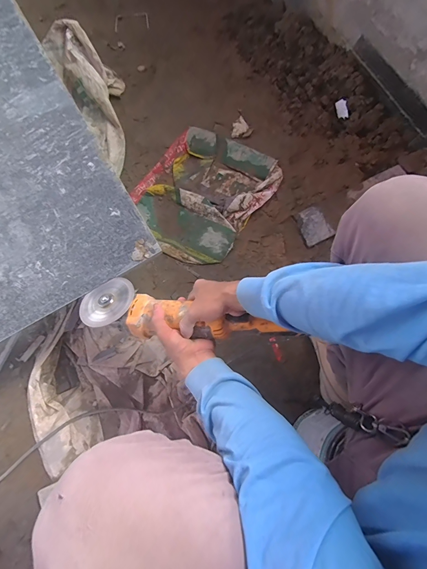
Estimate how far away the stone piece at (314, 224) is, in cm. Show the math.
Edges: (306, 208), (322, 242)
True span ≈ 10.0 cm
Span in pixels = √((322 − 306)² + (242 − 208)²) = 38 px
Focal length ≈ 300 px
Distance = focal length × true span ÷ span in pixels = 300 × 10.0 ÷ 38 = 78.9 cm
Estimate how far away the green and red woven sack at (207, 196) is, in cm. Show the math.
Edges: (247, 146), (165, 253)
True span ≈ 38.5 cm
Span in pixels = √((247 − 165)² + (253 − 146)²) = 135 px
Distance = focal length × true span ÷ span in pixels = 300 × 38.5 ÷ 135 = 85.6 cm
